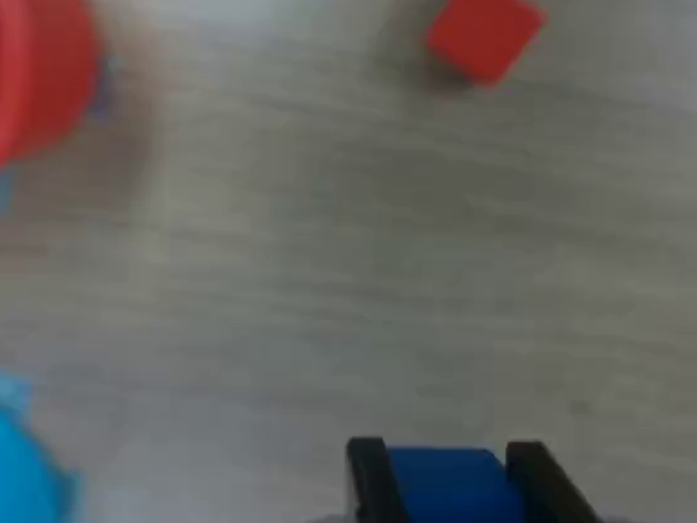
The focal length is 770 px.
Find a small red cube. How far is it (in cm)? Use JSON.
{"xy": [486, 24], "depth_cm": 22.7}
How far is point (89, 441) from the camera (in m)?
0.306
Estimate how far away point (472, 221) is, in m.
0.267
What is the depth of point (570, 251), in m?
0.266
